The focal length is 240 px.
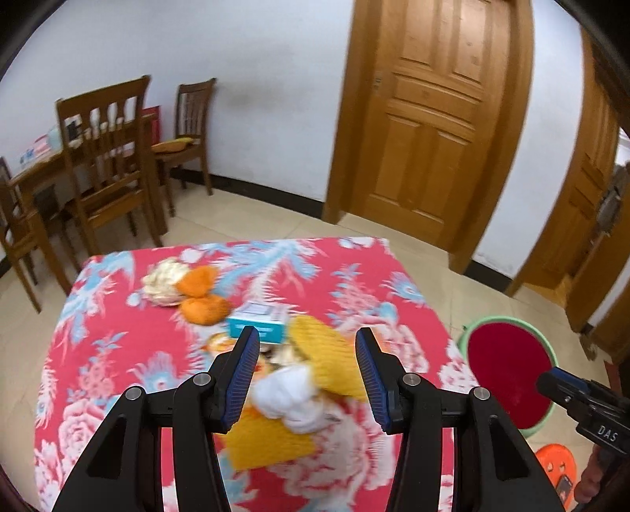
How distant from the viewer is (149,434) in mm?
52

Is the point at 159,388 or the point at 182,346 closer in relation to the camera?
the point at 159,388

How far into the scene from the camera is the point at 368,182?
150.9cm

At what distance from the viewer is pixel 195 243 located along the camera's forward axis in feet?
4.239

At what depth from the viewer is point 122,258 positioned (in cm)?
32.9

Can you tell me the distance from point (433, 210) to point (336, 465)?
1567mm

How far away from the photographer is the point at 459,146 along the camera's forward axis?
3.597 feet

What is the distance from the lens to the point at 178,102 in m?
1.350

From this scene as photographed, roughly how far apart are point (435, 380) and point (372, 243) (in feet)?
0.895

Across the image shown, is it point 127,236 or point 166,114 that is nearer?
point 127,236

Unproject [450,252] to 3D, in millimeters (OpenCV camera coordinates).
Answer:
(946, -117, 1439)

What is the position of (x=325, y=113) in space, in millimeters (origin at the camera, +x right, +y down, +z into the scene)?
(88, -887, 1173)

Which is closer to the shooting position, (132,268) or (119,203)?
(132,268)

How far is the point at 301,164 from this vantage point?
1.437 metres

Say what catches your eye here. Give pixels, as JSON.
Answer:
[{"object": "teal box", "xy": [258, 325]}, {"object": "floral tablecloth", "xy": [115, 392]}]

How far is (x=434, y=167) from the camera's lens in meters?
1.249

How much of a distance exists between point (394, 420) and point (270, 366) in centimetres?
17.0

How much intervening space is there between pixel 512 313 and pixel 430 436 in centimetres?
162.3
